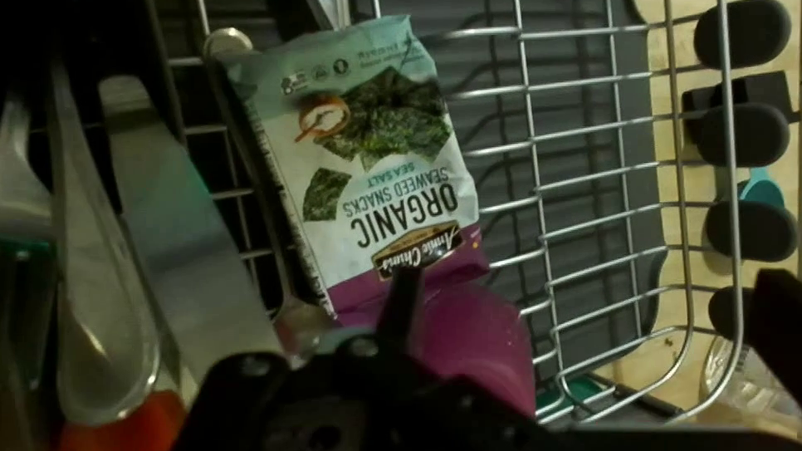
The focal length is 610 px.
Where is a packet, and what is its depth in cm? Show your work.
Position in the image: (337, 90)
Edges: (280, 192), (454, 135)
Span in the image = sqrt((454 - 280)^2 + (192 - 135)^2) = 183 px
True span ≈ 8.1 cm
Distance = focal length * true span / span in the image = 610 * 8.1 / 183 = 27.0 cm
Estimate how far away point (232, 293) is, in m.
0.15
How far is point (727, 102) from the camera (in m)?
0.36
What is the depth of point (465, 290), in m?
0.32
